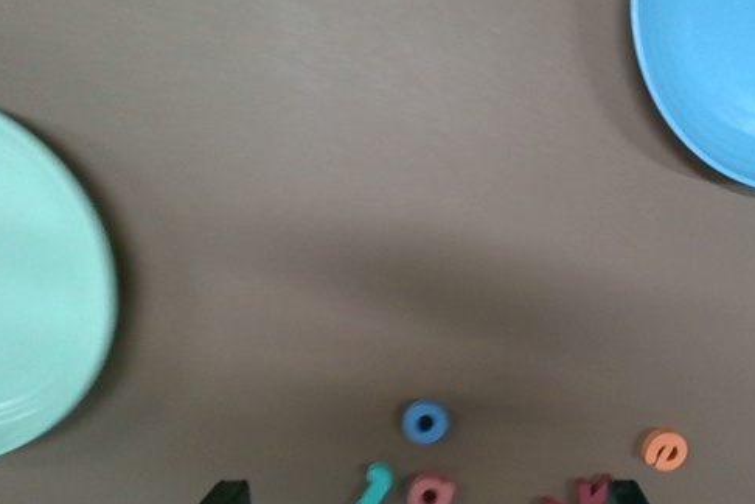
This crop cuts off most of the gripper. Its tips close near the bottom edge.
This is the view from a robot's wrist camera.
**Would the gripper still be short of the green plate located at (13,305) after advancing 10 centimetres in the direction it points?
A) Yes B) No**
A)

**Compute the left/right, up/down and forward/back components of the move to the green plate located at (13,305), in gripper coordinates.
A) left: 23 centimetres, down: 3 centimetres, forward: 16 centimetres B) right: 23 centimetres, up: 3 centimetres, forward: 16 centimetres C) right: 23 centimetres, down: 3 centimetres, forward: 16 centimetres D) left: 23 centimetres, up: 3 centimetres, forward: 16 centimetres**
D)

